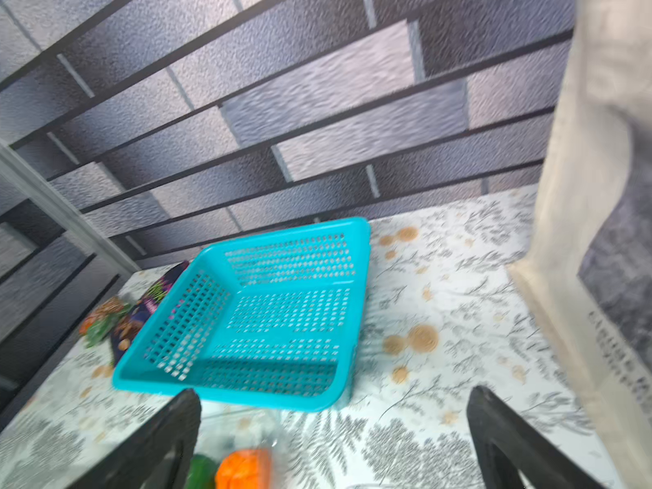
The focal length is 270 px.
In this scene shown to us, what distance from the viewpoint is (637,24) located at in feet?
0.54

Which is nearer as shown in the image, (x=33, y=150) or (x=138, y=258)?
(x=33, y=150)

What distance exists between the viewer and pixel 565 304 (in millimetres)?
293

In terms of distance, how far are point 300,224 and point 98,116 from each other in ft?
1.53

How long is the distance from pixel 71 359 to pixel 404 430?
76.1 cm

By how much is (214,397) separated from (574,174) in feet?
1.39

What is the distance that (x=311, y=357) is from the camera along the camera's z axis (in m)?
0.40

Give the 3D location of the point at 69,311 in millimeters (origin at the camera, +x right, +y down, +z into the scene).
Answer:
(-672, 164, 726)

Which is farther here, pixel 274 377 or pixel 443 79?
pixel 443 79

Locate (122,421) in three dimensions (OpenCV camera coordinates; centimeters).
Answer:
(-33.9, 27.5, 45.8)

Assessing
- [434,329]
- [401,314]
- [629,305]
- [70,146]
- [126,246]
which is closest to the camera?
[629,305]

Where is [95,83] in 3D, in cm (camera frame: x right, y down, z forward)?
(-44.0, -28.7, 53.1)

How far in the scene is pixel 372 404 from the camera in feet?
1.09

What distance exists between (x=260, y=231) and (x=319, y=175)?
22.6 cm

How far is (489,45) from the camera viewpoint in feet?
1.34

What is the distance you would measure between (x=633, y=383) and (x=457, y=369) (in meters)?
0.14

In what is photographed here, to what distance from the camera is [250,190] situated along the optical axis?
636mm

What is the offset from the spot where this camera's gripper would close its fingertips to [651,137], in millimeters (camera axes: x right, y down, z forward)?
(215, -118, 84)

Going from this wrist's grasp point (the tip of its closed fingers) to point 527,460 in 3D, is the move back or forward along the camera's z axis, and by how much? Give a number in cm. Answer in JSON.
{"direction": "back", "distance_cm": 2.8}

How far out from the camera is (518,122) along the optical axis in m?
0.46

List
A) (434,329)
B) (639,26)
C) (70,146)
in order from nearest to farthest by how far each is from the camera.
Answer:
(639,26) < (434,329) < (70,146)

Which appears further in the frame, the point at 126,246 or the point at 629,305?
the point at 126,246

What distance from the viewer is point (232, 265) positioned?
555 millimetres

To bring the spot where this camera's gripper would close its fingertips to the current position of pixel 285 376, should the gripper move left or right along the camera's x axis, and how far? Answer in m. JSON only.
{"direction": "left", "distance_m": 0.060}

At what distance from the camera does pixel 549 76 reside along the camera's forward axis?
41.7 cm

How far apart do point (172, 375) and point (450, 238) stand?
50.1 cm

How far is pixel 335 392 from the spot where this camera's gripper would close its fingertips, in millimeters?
175
